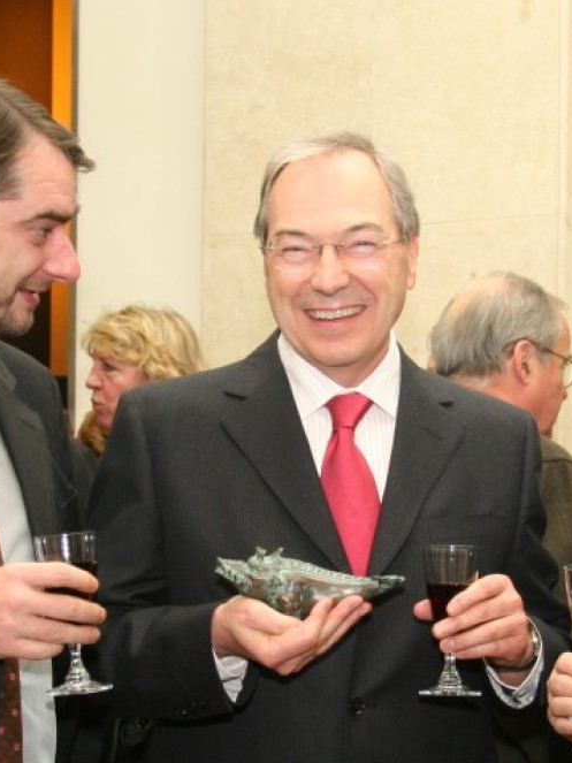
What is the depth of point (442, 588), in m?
2.338
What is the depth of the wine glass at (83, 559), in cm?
233.4
